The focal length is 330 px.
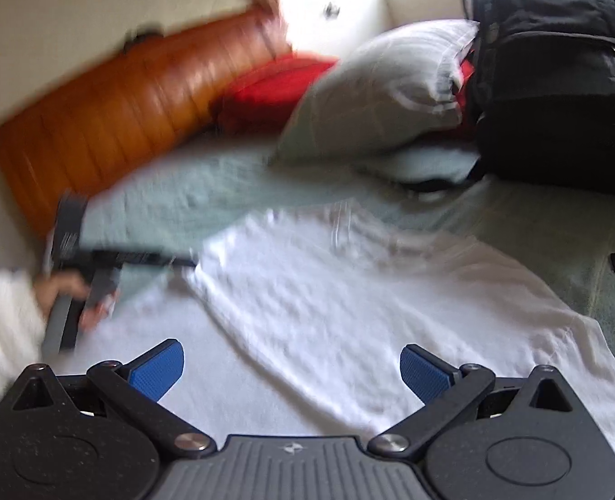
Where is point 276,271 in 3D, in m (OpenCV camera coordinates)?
(-0.034, 0.024, 0.375)

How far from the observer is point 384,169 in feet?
1.749

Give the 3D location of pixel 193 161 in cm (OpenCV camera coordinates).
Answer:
(-38.3, -30.3, 106.9)

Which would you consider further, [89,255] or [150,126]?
[150,126]

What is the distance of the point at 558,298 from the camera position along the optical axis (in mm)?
217

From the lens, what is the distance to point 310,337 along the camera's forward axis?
0.902 feet

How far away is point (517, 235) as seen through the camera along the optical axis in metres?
0.306

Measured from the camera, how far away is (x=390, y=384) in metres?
0.208

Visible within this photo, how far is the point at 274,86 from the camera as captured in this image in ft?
3.418

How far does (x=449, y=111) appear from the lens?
45.8 centimetres

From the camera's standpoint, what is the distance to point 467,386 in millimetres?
75

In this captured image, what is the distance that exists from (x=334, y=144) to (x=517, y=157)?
36.3 centimetres

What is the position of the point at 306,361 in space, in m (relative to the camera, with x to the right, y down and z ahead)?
(0.000, 0.086, 0.253)

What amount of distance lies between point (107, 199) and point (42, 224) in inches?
13.79

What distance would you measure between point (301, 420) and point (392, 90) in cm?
53.2

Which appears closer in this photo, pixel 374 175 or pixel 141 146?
pixel 374 175

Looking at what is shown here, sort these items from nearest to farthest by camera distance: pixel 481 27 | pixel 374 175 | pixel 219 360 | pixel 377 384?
pixel 377 384 → pixel 219 360 → pixel 481 27 → pixel 374 175

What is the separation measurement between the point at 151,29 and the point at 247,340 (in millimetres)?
1549

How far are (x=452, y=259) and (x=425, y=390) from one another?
22.5 centimetres

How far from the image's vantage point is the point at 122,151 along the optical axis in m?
1.209

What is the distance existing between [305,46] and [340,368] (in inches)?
79.08

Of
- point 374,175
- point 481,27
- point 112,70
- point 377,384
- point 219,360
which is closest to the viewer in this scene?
point 377,384
